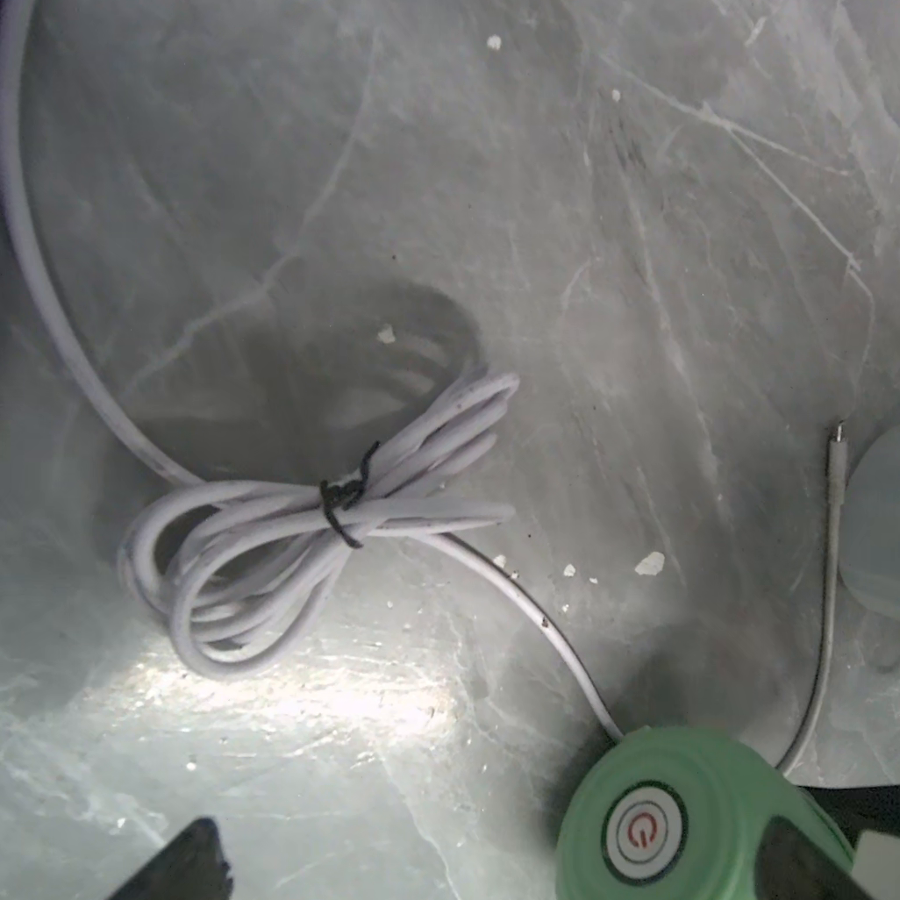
Still short of the pale round button after the jaws advance 3 inches straight ahead? Write 1 for yes and 0 for no. -> 0
Left or right of the claw is the pale round button? -> right
